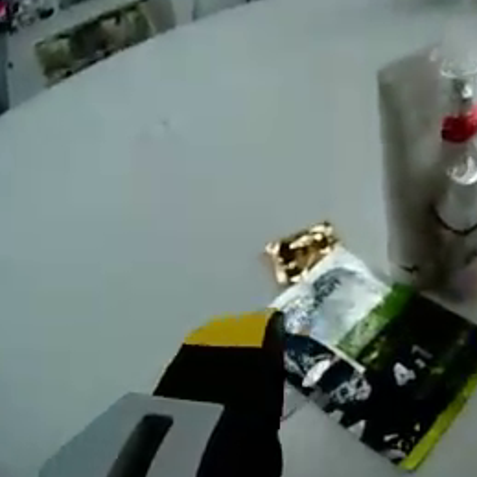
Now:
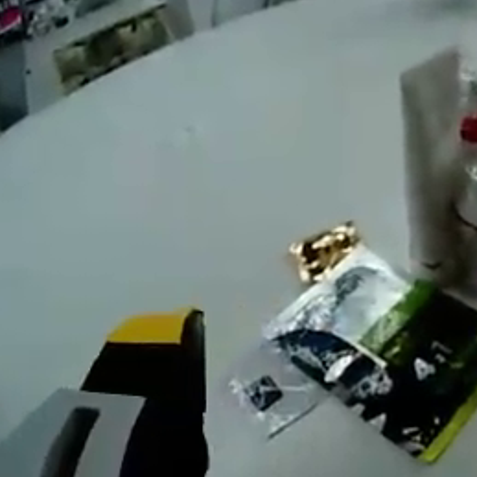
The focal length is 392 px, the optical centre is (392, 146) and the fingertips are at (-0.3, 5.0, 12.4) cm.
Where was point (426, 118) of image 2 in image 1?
[405, 116]
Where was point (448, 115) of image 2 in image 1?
[428, 113]
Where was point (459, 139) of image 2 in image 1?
[439, 138]
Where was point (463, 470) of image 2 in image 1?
out of view
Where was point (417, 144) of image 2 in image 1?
[395, 143]
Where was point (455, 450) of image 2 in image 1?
[436, 457]
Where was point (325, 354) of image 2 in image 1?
[302, 358]
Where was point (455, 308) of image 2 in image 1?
[435, 312]
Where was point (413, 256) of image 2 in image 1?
[391, 258]
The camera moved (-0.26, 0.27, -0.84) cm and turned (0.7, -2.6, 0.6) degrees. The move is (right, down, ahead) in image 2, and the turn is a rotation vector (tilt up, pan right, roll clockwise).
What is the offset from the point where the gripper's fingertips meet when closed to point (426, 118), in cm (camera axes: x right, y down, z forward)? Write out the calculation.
Same point in image 1: (405, 116)
Lens distortion: small
With the camera's turn undone = (405, 116) rotated by (-0.7, 2.6, -0.6) degrees = (423, 121)
Parallax in x = 423 - 426 = -3 px, too small to triangulate
Depth: about 20.9 cm
Right of the camera = (x - centre x) * depth / focal length = (426 - 392) * 20.9 / 392 = 1.8 cm
Down from the camera = (y - centre y) * depth / focal length = (118 - 146) * 20.9 / 392 = -1.5 cm
From the fingertips = (right, down, depth) - fingertips = (1.8, -1.5, 20.9) - (-0.3, 5.0, 12.4) = (2.1, -6.5, 8.5) cm
If I closed now, would that point be between the fingertips? no
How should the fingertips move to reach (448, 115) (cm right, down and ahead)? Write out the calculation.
Same point in image 1: (428, 113)
Lens distortion: small
With the camera's turn undone = (428, 113) rotated by (-0.7, 2.6, -0.6) degrees = (446, 117)
Parallax in x = 446 - 448 = -2 px, too small to triangulate
Depth: about 22.7 cm
Right of the camera = (x - centre x) * depth / focal length = (448 - 392) * 22.7 / 392 = 3.2 cm
Down from the camera = (y - centre y) * depth / focal length = (115 - 146) * 22.7 / 392 = -1.8 cm
From the fingertips = (right, down, depth) - fingertips = (3.2, -1.8, 22.7) - (-0.3, 5.0, 12.4) = (3.5, -6.8, 10.3) cm
If I closed now, would that point be between the fingertips? no
